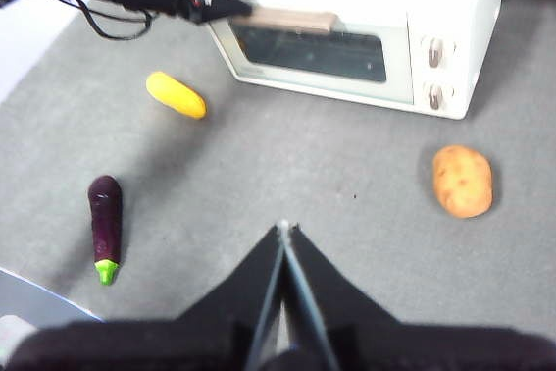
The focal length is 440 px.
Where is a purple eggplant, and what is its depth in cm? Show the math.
Pixel: (105, 228)
Endpoints: (104, 176), (104, 284)
Apparent size = 284 − 176 = 108 px
Actual size ≈ 15.9 cm
Depth = focal length × actual size ÷ apparent size = 440 × 15.9 ÷ 108 = 64.8 cm
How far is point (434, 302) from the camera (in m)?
0.49
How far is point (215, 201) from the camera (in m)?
0.64
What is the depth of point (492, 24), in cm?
60.5
